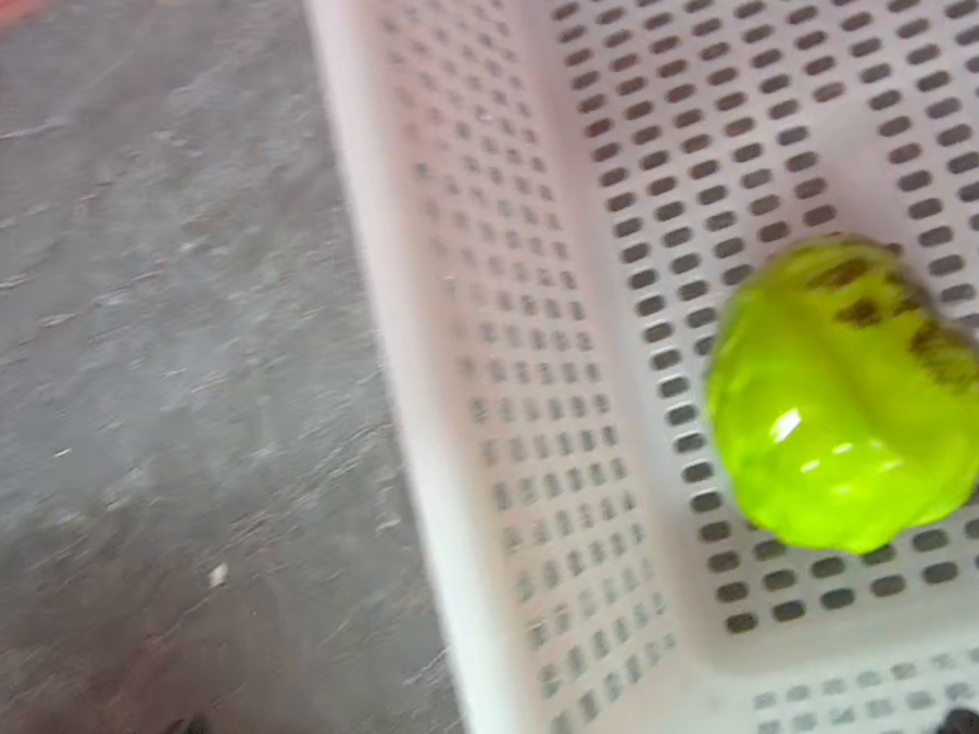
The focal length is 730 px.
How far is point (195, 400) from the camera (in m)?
0.32
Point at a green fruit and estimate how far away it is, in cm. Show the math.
Position in the image: (854, 393)
Endpoints: (733, 499), (938, 318)
Span in pixels = sqrt((938 - 733)**2 + (499 - 318)**2) = 273 px
Physical span ~ 6.5 cm
Distance from the camera = focal length * physical span / span in pixels = 730 * 6.5 / 273 = 17.4 cm
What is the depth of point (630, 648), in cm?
20.7
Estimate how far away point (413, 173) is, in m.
0.19
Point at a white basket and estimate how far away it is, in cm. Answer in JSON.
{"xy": [515, 433], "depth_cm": 19.1}
